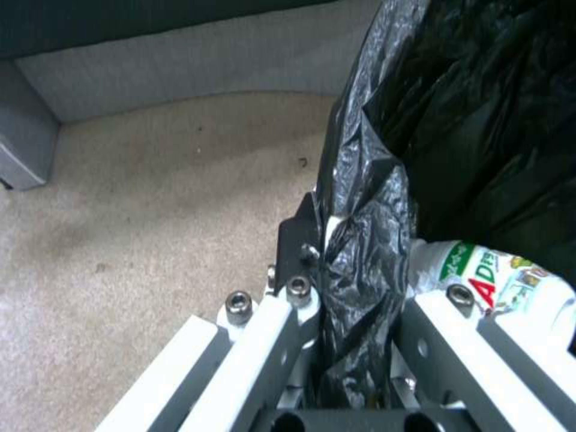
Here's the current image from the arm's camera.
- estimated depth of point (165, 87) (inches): 20.5
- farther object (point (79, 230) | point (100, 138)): point (100, 138)
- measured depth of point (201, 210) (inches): 17.5
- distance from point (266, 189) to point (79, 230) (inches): 11.5
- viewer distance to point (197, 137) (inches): 20.1
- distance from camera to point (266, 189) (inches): 17.9
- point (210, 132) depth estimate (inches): 20.3
